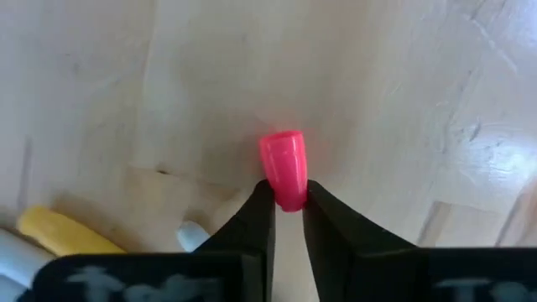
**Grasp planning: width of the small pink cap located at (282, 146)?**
1.5 centimetres

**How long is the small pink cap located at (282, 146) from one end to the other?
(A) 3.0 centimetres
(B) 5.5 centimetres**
(A)

